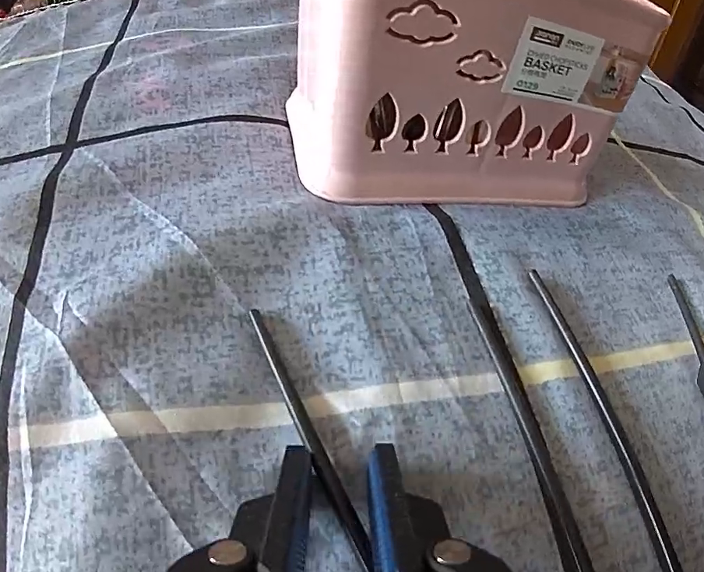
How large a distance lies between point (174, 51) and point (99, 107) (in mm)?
77

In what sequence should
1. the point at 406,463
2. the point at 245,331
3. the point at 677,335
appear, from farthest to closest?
the point at 677,335
the point at 245,331
the point at 406,463

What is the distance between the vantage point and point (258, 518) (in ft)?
0.281

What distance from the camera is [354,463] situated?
125 millimetres

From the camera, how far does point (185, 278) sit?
0.512 feet

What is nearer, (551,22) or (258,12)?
(551,22)

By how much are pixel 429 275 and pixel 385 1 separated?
0.098 metres

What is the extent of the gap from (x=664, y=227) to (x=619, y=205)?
0.030 m

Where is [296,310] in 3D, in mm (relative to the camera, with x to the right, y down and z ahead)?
(-18, 8, 156)

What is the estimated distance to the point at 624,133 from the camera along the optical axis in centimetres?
29.3

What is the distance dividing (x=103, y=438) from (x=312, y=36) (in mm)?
165

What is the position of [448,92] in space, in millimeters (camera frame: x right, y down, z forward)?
(37, -74, 170)

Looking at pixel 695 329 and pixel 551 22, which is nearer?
pixel 551 22

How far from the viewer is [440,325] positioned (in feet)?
0.528

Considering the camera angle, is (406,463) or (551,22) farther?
(551,22)

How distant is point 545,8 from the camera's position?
0.142m

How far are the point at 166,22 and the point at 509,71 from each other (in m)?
0.288

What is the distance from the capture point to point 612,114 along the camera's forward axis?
0.186m

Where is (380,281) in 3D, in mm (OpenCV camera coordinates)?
(10, -2, 168)

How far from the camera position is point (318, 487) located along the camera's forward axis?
0.119 m

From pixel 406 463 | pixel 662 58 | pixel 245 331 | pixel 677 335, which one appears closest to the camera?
pixel 406 463

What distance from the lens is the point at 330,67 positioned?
161mm

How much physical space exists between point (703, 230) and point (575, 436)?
0.186 meters
